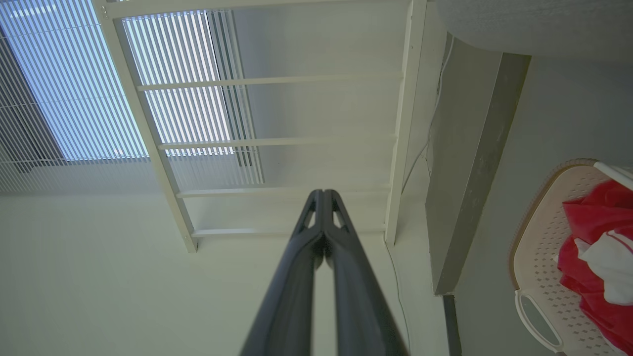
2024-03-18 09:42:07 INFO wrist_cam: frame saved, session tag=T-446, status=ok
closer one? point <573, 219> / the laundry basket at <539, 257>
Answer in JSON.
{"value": "point <573, 219>"}
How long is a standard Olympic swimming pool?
A standard Olympic swimming pool is 50 metres long.
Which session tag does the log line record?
The session tag recorded is T-446.
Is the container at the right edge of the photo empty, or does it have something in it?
It has red and white fabric in it.
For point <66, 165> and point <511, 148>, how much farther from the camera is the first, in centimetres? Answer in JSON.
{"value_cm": 56.8}
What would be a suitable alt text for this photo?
A gripper's dark fingers point into a pale room with a window with blinds, a white frame against the wall and a basket of cloth.
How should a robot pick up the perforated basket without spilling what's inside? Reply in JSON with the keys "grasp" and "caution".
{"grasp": "hold it firmly by the rim or a handle", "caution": "keep it level and lift slowly so the contents stay inside"}
